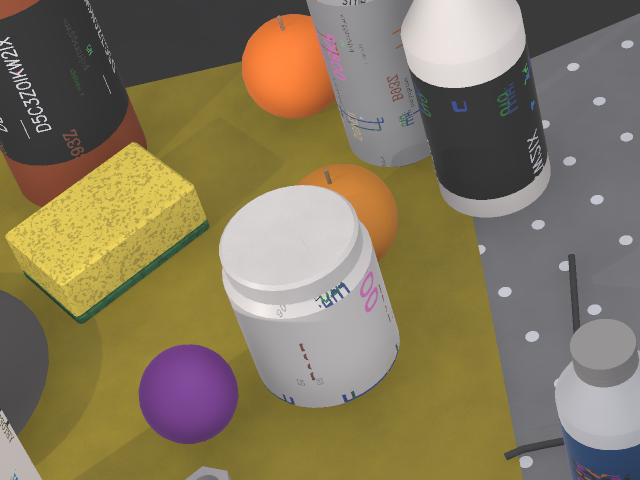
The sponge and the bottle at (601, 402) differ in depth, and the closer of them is the bottle.
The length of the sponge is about 4.3 inches.
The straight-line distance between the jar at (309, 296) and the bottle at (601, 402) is 6.6 inches.
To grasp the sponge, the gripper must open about 2.9 inches.
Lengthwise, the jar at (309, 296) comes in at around 4.7 inches.
